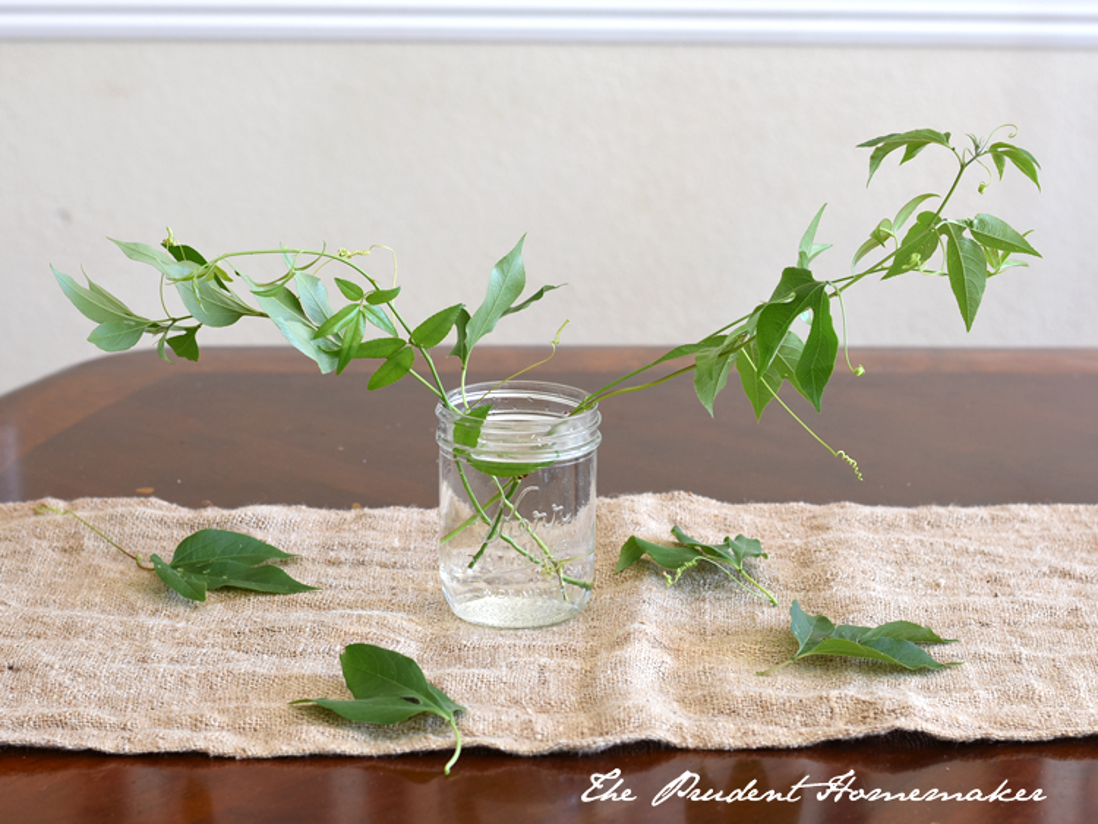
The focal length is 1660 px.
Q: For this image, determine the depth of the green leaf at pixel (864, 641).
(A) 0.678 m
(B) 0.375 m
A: A
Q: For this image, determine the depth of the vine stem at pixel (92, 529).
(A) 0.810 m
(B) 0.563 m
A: A
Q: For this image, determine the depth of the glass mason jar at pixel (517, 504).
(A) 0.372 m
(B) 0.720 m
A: B
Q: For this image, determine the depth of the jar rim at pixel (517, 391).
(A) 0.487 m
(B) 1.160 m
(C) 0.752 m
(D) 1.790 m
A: C
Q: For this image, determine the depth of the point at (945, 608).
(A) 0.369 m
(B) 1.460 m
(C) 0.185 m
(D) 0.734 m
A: D
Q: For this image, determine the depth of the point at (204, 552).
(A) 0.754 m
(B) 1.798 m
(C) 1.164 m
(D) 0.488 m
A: A
